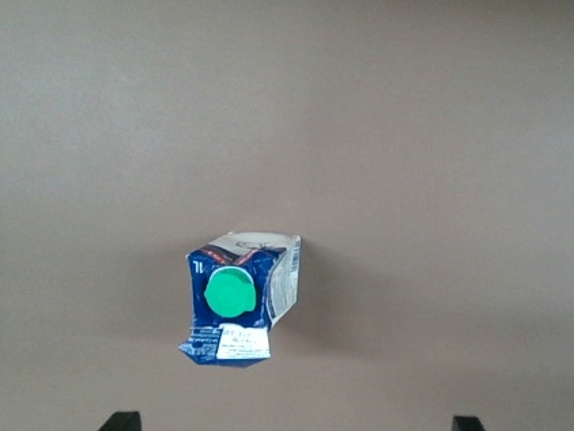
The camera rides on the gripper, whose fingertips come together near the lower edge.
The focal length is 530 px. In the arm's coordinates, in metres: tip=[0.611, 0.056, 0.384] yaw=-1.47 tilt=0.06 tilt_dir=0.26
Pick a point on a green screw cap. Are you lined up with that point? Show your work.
Green screw cap: pixel (229, 292)
Spot straight below the gripper: (327, 276)
Offset right in the image ≈ -0.060 m
Offset up in the image ≈ 0.015 m, after correcting for the viewing angle (in raw pixels, the point is below the landing spot)
Image right, in the arm's axes = (cos(yaw), sin(yaw)) = (cos(-1.47), sin(-1.47)) = (0.101, -0.995)
Image up, in the arm's axes = (-sin(yaw), cos(yaw)) = (0.995, 0.101)
Move = offset right × image right + offset up × image up = -0.060 × (0.101, -0.995) + 0.015 × (0.995, 0.101) = (0.009, 0.061) m
Goal = tip + move = (0.611, 0.056) + (0.009, 0.061) = (0.620, 0.117) m
Length of the move = √(0.009² + 0.061²) = 0.062 m
Lined up (within 0.02 m)? 0.062 ≥ 0.02, so no
